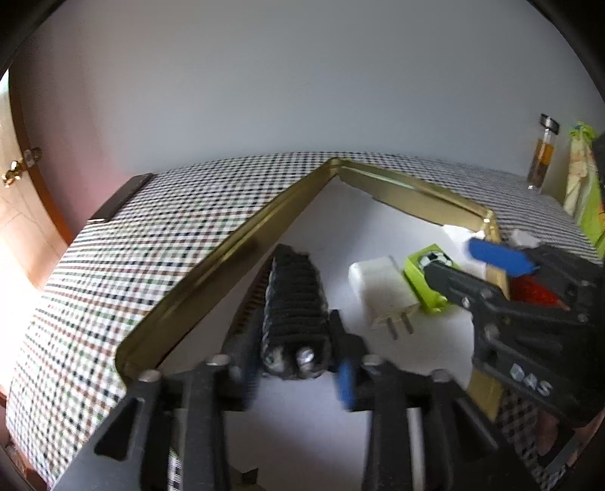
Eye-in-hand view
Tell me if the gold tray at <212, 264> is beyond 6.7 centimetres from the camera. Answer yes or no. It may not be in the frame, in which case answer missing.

yes

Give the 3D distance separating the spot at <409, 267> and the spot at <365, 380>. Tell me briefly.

approx 10.0 centimetres

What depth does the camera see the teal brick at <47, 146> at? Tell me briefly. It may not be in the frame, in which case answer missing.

missing

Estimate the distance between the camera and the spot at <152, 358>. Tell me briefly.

11.8 centimetres.

